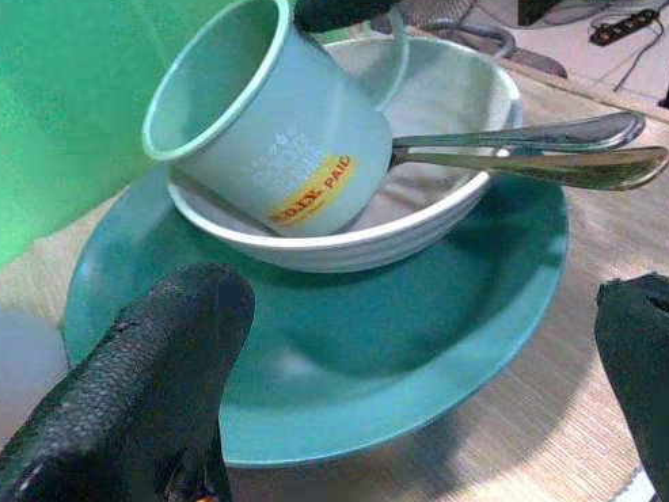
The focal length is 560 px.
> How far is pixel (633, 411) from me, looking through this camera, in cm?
8.5 centimeters.
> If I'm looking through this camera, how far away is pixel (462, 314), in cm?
21.3 centimeters.
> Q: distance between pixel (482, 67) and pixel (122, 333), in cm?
21.5 centimeters.
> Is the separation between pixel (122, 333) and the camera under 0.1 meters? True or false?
True.
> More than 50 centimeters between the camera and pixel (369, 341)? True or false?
False.
